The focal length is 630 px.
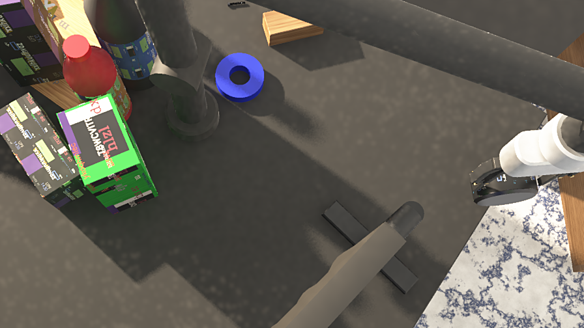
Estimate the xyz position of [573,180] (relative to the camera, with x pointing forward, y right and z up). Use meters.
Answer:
(1.943, 0.864, -0.051)

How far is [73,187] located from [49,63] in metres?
0.181

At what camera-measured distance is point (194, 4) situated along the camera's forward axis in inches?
38.95

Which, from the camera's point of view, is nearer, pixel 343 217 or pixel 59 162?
pixel 59 162

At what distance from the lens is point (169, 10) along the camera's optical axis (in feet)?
1.993

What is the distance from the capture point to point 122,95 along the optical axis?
0.868 meters

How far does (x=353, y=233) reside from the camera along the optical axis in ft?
2.937

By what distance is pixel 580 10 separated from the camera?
1.190 m

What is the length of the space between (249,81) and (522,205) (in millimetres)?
1272

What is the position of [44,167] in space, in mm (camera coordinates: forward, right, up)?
(824, -321, -5)

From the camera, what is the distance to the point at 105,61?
78.8 cm

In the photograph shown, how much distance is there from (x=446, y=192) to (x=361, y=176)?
0.422 ft

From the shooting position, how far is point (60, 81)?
93.5cm

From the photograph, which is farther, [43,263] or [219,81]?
[219,81]

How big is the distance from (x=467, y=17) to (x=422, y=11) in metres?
0.932

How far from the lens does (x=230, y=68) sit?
3.096ft

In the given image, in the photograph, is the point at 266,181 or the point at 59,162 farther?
the point at 266,181
